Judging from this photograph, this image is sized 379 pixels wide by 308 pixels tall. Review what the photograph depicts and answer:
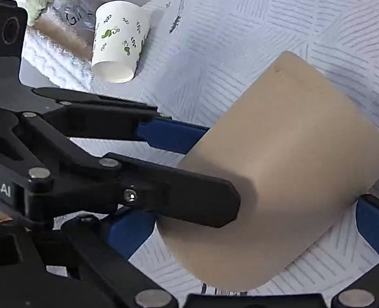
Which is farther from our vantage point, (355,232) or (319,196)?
(355,232)

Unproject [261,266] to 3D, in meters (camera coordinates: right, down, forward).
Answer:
(0.028, 0.047, 0.135)

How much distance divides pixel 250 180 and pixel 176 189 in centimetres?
2.6

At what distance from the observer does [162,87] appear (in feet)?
1.096

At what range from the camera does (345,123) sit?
108 mm

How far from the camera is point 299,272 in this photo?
0.548ft

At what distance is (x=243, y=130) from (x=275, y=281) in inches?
3.89

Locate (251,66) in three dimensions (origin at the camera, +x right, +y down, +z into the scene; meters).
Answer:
(0.047, -0.068, 0.257)

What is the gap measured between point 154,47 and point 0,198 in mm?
319

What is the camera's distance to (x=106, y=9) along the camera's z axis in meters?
0.376

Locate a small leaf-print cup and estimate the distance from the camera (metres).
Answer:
[118,47], 0.369 metres

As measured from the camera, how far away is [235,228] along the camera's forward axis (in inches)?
4.93

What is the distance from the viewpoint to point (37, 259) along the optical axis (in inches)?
2.87

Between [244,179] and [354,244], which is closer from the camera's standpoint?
[244,179]

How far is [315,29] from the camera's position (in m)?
0.224

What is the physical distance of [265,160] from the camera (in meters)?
0.116

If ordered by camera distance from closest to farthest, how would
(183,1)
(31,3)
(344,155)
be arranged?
1. (344,155)
2. (183,1)
3. (31,3)

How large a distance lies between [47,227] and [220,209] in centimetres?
6.0
